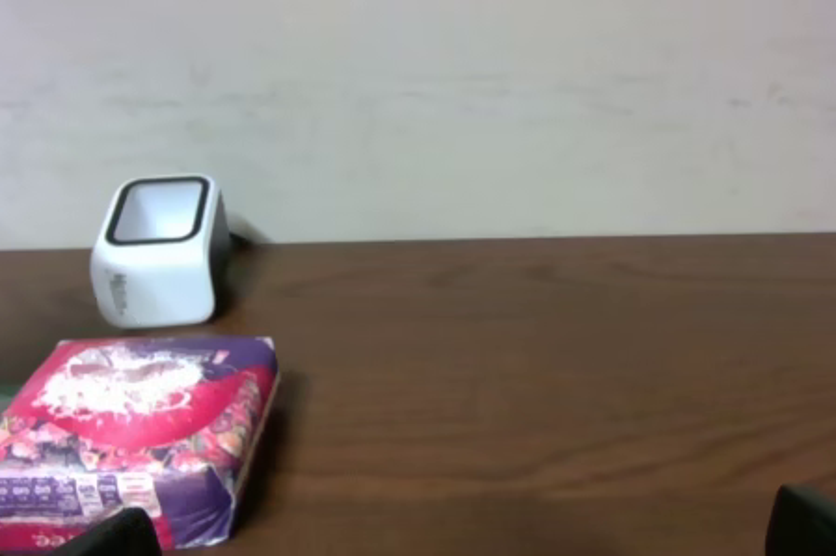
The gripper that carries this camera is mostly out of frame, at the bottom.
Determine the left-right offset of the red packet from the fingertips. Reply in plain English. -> Looks like 151 millimeters to the left.
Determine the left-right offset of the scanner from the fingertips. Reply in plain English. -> Looks like 220 millimeters to the left.
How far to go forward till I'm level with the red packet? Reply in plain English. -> 158 millimeters along the approach axis.
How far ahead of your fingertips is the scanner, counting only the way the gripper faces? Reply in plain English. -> The scanner is 364 millimeters ahead.
